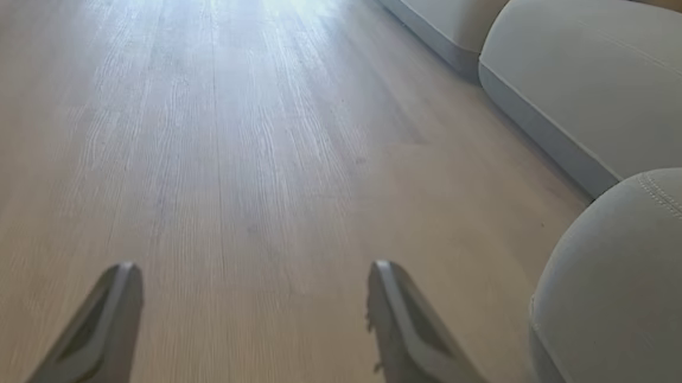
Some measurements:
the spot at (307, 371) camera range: 764mm.
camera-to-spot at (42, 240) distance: 868mm.
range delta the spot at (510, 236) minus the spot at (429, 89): -662mm.
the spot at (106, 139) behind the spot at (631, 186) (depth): 512mm.
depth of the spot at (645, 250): 618mm.
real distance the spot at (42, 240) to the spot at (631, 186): 813mm.
